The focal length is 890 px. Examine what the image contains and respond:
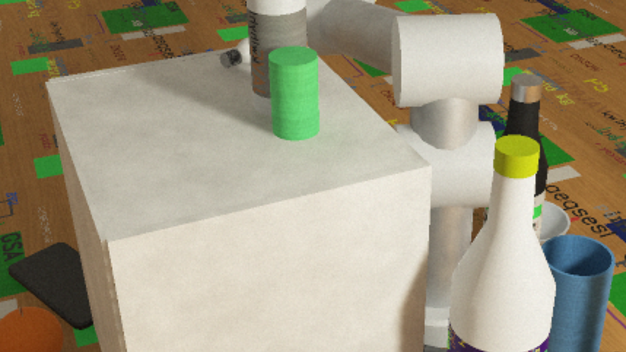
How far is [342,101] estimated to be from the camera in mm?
724

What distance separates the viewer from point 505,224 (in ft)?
1.99

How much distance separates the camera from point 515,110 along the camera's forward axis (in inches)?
33.39

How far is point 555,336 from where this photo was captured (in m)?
0.83

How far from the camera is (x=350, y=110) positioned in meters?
0.71

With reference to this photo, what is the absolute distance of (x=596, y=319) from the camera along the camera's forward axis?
814 mm

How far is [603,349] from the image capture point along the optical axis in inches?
33.59

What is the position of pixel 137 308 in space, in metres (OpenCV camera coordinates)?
(-0.115, 0.088, 0.595)

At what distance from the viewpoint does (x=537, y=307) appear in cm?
62.2
